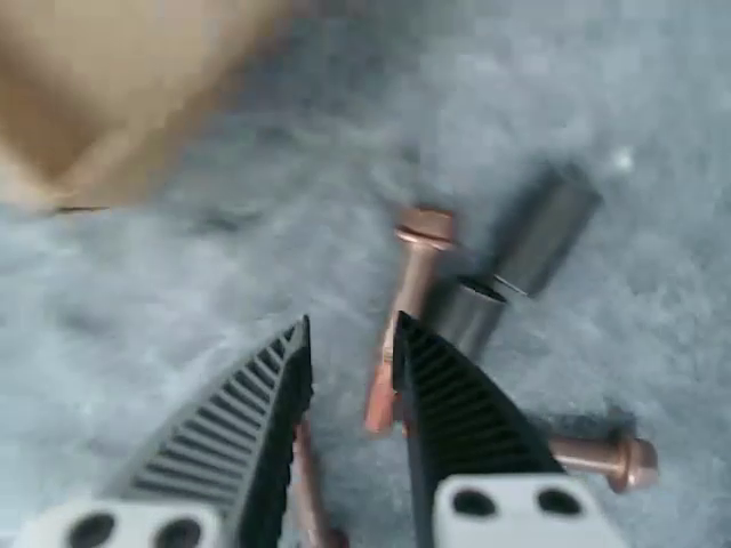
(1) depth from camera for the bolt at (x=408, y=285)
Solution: Estimated at 5.9 in.
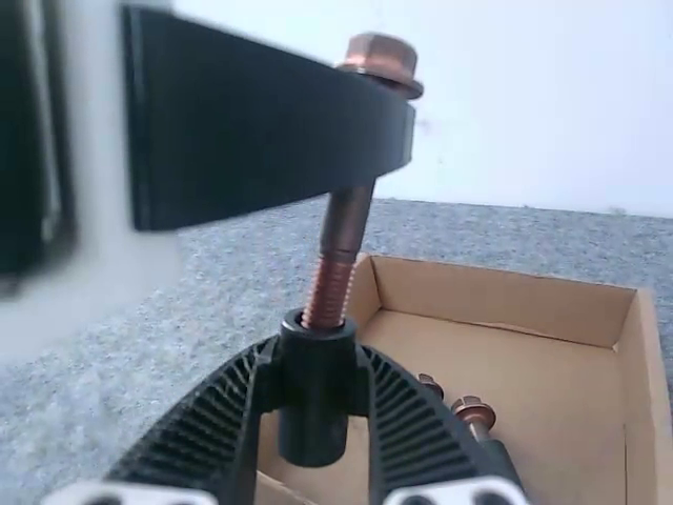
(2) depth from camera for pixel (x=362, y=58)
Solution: Estimated at 3.7 in.
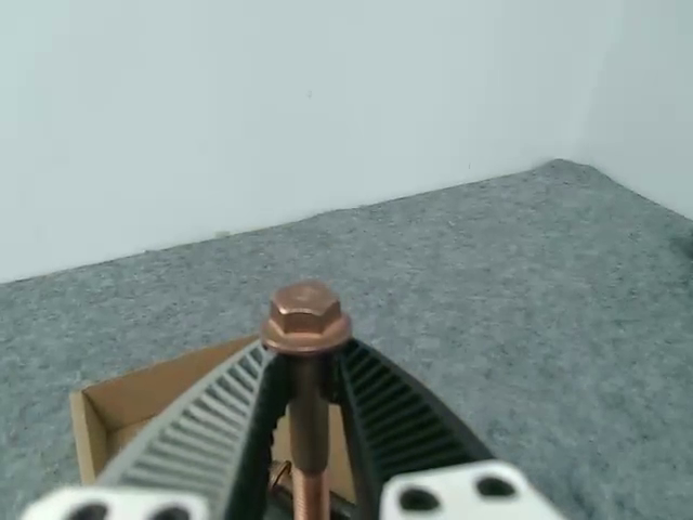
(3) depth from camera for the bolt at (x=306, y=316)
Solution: Estimated at 4.0 in.
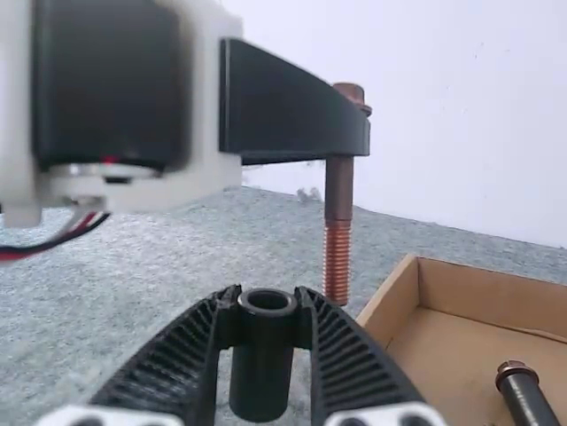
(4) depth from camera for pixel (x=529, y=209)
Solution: Estimated at 15.0 in.
